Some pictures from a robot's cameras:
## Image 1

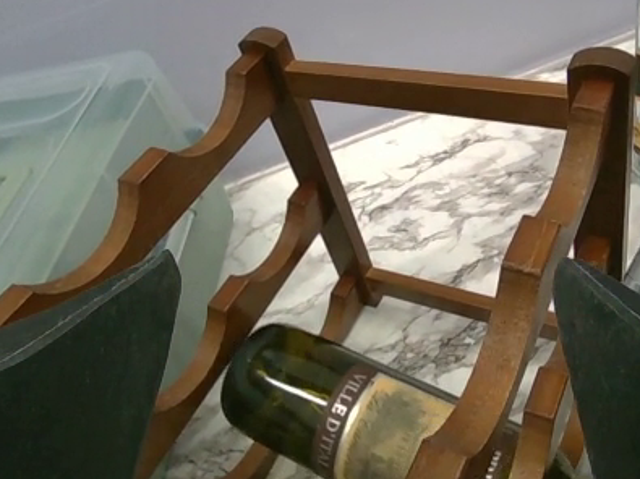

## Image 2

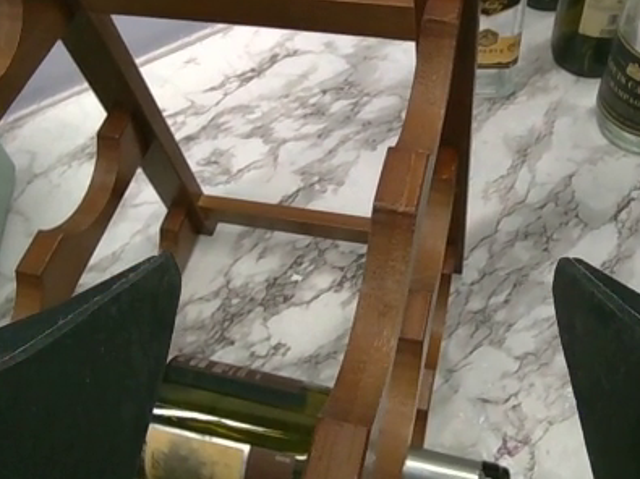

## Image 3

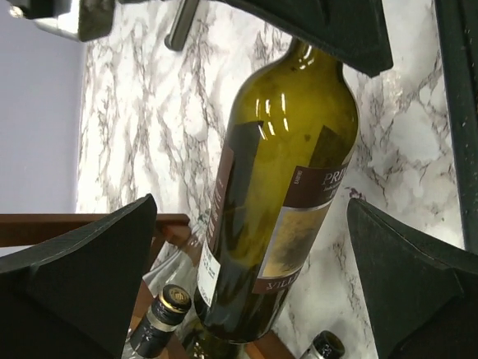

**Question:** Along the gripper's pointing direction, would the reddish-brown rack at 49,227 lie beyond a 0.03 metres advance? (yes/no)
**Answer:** yes

